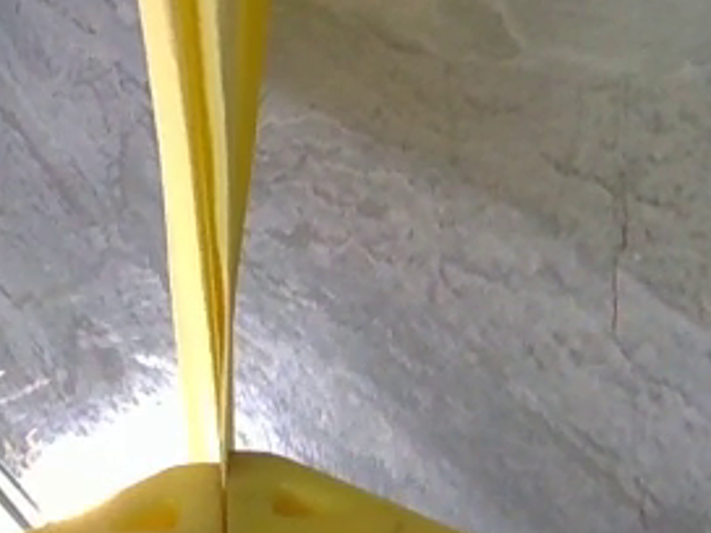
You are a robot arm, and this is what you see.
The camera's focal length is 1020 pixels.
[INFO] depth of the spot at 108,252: 8.8 inches
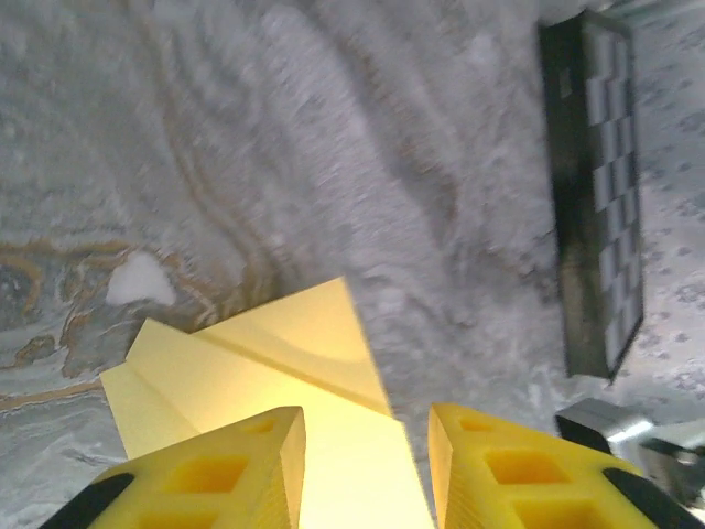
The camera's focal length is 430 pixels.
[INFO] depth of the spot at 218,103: 6.3 inches
